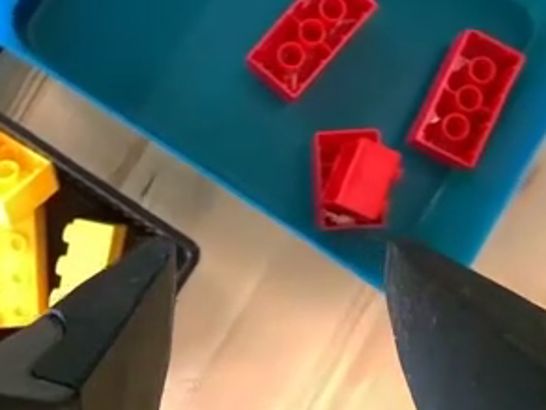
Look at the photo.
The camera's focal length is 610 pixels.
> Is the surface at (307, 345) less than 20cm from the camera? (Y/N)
N
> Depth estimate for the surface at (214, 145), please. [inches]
12.7in
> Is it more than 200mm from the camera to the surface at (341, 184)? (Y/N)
Y
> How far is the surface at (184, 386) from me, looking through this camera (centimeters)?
32.1cm
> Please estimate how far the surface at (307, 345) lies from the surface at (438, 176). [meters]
0.113m
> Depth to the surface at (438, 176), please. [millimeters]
330mm
